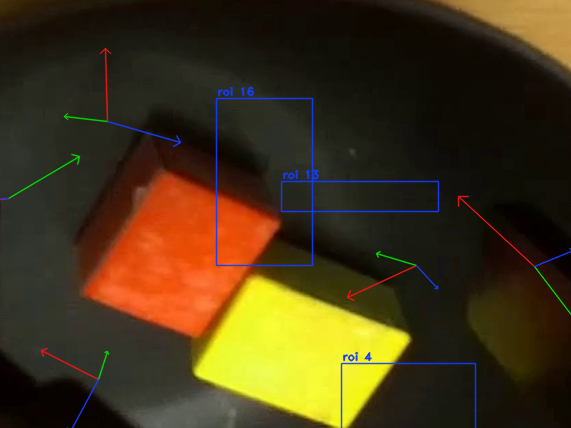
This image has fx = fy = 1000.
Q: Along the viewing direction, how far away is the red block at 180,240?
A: 7.5 in
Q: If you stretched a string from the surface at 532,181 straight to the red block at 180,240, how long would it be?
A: 2.5 in
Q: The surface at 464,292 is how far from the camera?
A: 8.7 in
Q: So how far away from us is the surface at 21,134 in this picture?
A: 7.5 in
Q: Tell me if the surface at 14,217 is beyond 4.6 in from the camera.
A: yes
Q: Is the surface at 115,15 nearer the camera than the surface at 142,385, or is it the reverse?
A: the surface at 115,15
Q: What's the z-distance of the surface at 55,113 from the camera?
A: 7.5 in
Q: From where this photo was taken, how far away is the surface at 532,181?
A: 7.7 in
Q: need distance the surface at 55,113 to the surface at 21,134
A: 0.3 in
